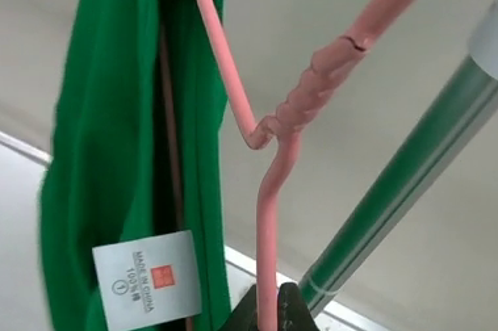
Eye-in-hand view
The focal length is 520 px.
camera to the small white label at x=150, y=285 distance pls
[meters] 0.170 meters
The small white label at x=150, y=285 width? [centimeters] 3.1 centimeters
